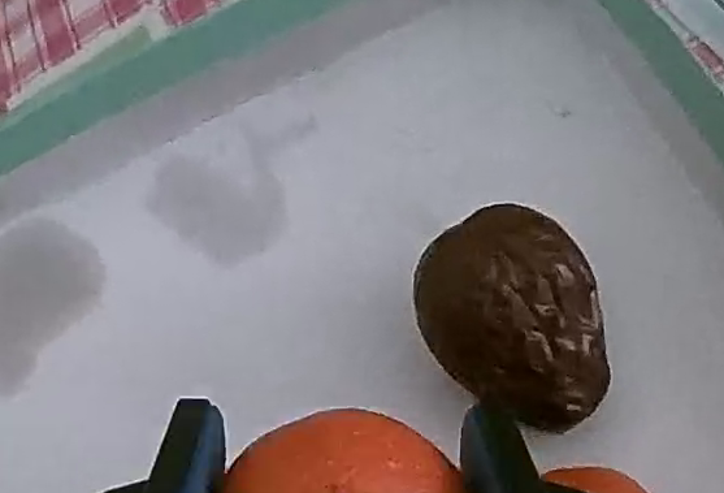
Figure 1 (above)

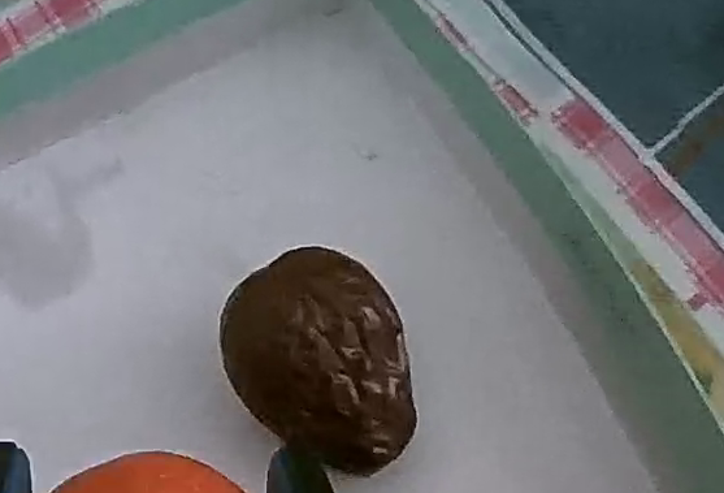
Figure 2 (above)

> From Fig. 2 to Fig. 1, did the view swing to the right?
No.
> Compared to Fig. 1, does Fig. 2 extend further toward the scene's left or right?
Right.
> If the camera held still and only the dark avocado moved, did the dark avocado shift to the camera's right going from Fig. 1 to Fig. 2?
No.
